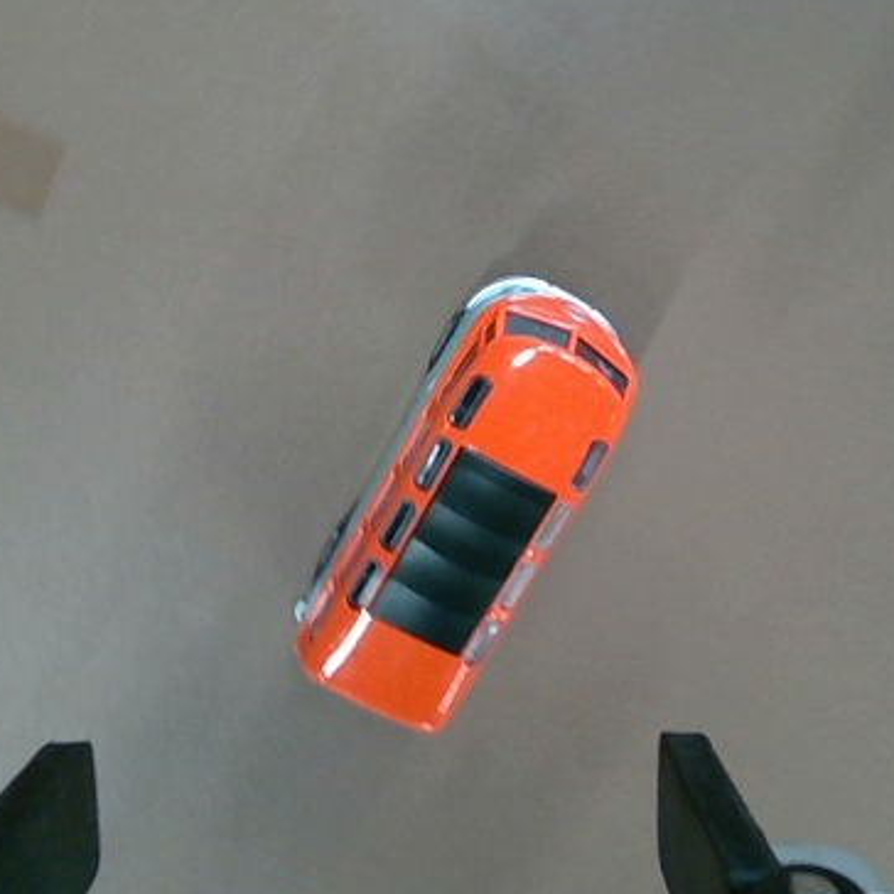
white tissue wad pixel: No white tissue wad in view
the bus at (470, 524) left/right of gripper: Right
